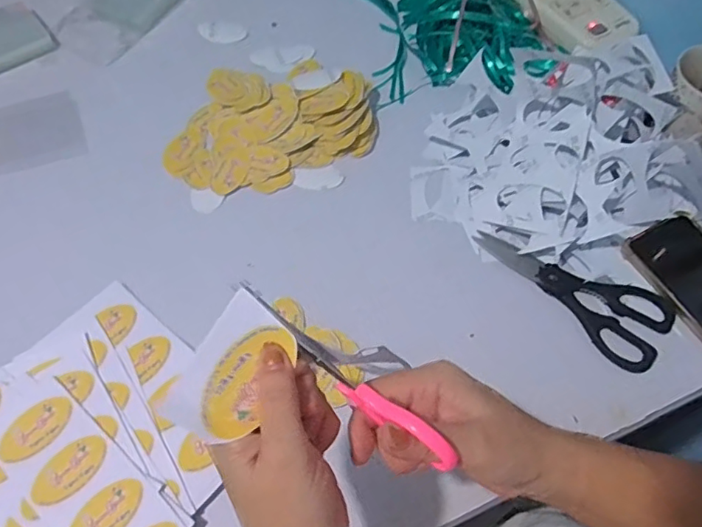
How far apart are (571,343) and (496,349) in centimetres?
6.8

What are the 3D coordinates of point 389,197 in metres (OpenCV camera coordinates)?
(0.042, -0.069, 0.596)

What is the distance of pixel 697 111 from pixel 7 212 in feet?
2.329

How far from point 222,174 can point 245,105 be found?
9.9 centimetres

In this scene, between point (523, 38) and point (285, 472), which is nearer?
point (285, 472)

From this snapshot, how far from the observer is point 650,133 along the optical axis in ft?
1.801

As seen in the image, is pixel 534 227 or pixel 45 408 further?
pixel 534 227

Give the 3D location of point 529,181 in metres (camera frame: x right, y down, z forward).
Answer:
(0.177, -0.080, 0.553)

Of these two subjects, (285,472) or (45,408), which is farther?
(45,408)

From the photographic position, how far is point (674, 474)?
310 mm

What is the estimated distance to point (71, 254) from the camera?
569 mm

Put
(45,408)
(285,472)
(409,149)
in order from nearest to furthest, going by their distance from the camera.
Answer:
(285,472) < (45,408) < (409,149)

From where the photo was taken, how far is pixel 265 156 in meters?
0.616

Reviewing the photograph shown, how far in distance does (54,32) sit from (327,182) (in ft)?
1.445

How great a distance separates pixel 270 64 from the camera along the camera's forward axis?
71.2cm

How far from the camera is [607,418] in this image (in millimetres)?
460

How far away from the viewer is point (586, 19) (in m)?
0.686

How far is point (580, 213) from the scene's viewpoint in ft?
1.718

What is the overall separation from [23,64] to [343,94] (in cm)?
41.5

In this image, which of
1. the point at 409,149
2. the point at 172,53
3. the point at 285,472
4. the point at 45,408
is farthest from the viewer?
the point at 172,53

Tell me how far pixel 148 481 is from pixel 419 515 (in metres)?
0.215

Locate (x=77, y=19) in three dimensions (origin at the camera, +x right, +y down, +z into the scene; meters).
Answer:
(-0.356, -0.316, 0.761)

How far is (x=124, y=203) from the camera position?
0.599 metres
